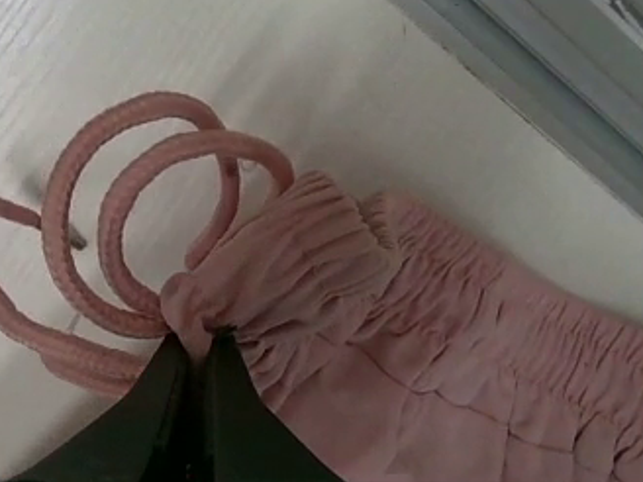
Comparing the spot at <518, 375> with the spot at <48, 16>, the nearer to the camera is the spot at <48, 16>.
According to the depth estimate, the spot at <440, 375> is 24.0 cm from the camera.
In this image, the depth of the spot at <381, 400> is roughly 23.2 cm.
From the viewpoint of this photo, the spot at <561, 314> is 25.5 cm away.
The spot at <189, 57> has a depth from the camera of 21.4 cm.
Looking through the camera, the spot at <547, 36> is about 23.6 cm away.
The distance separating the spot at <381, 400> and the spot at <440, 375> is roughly 2.1 cm.
